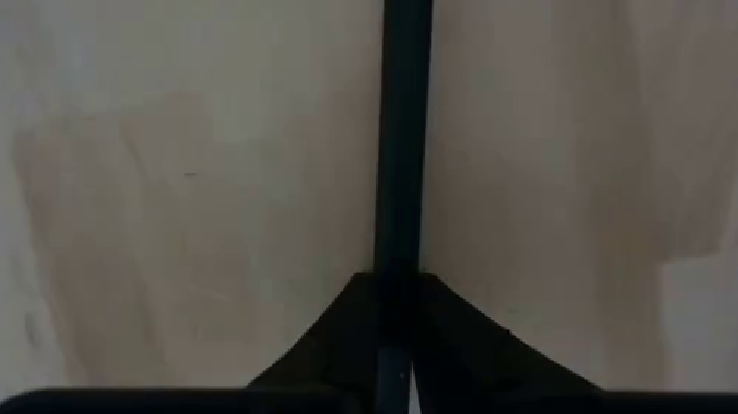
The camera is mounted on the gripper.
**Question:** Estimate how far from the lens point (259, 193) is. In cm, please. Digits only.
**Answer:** 9.9

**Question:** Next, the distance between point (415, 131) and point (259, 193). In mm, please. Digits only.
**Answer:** 34

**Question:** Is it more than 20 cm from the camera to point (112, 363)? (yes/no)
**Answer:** no

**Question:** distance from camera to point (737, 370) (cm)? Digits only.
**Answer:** 10.3

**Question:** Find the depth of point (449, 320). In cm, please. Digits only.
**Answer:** 8.0

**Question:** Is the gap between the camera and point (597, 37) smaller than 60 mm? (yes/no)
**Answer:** no

